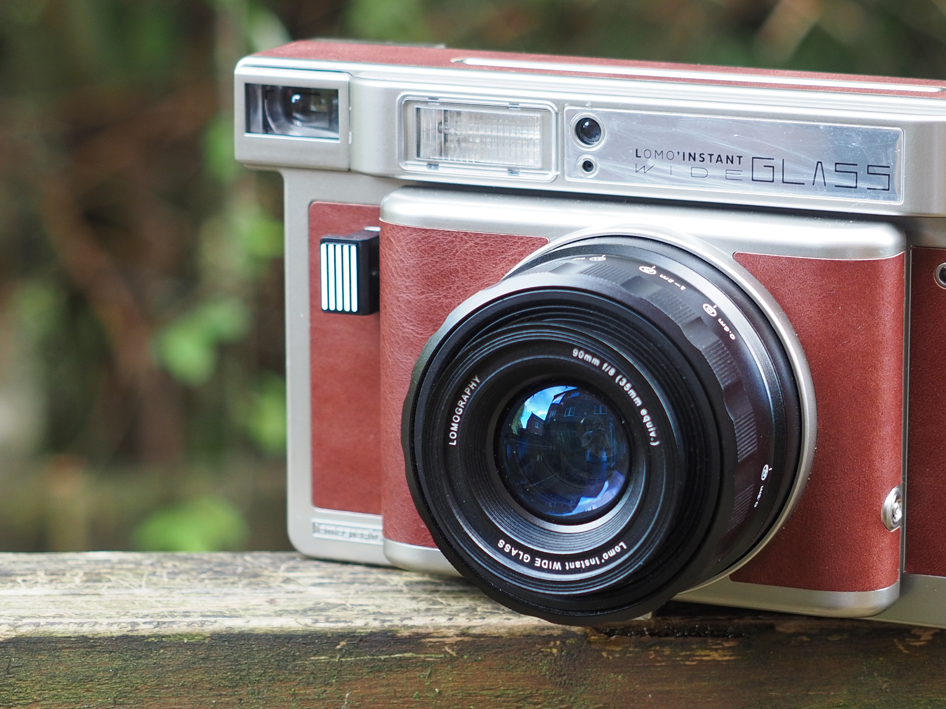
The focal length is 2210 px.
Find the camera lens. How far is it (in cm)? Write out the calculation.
Pixel: (601, 432)
Endpoints: (425, 521), (777, 338)
Size in the image = √((777 - 425)² + (521 - 338)²) = 397 px
Real size ≈ 8.9 cm
Distance from the camera = focal length · real size / size in the image = 2210 · 8.9 / 397 = 49.5 cm
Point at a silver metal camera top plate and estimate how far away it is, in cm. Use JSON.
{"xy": [771, 114], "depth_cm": 50.4}
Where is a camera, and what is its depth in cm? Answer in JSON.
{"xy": [665, 327], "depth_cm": 48.0}
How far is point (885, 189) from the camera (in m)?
0.499
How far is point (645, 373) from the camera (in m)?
0.479
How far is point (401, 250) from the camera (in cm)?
53.3
